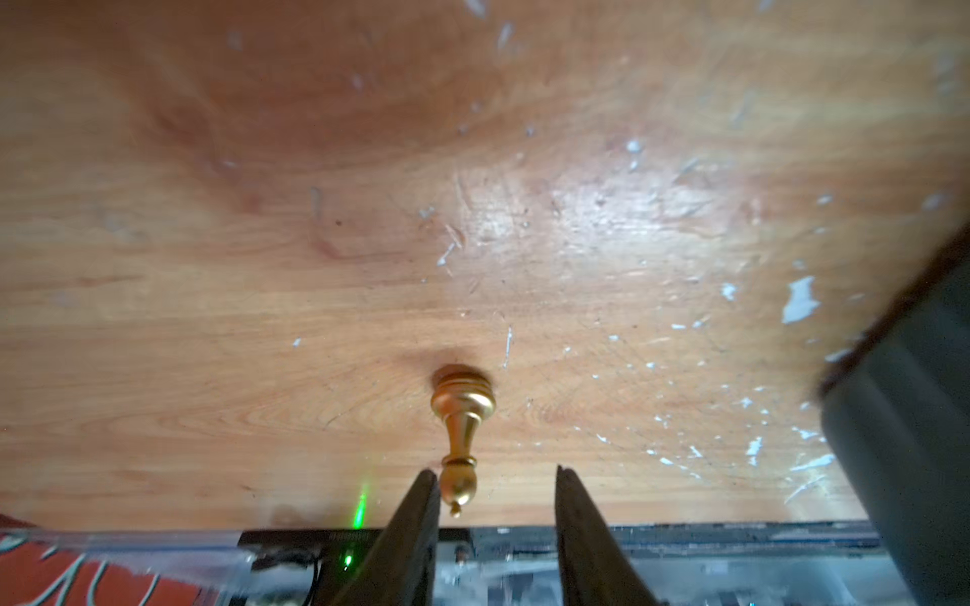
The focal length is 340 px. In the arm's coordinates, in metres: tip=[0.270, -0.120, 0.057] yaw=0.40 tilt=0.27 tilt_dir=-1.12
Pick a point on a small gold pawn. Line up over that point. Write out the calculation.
Small gold pawn: at (463, 400)
Where the gripper would land: (488, 354)
Offset right in the image ≈ -0.010 m
Offset up in the image ≈ -0.016 m
Image right, in the arm's axes = (cos(yaw), sin(yaw)) = (cos(0.40), sin(0.40)) = (0.921, 0.389)
Image up, in the arm's axes = (-sin(yaw), cos(yaw)) = (-0.389, 0.921)
Move = offset right · image right + offset up · image up = -0.010 · (0.921, 0.389) + (-0.016) · (-0.389, 0.921) = (-0.003, -0.019) m
New position = tip + move = (0.270, -0.120) + (-0.003, -0.019) = (0.267, -0.139) m
Distance to move = √((-0.003)² + (-0.019)²) = 0.019 m
Lined up to begin with (within 0.02 m)? 0.019 < 0.02, so yes
